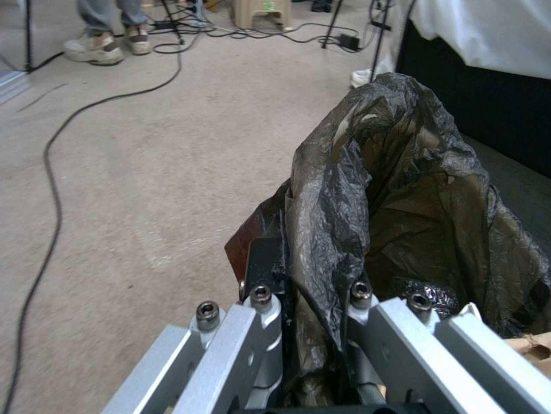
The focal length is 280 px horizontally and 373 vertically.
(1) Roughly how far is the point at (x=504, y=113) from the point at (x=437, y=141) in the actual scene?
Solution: around 56.5 cm
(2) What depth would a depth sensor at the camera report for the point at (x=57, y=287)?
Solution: around 56.5 cm
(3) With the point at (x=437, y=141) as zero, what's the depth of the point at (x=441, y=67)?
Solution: around 47.3 cm
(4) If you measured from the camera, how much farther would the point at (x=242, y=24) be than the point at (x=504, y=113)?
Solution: around 117.6 cm
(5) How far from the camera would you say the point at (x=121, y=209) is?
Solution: around 71.6 cm
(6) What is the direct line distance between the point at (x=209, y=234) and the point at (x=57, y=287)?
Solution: around 31.5 cm
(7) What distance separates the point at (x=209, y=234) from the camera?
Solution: around 67.8 cm
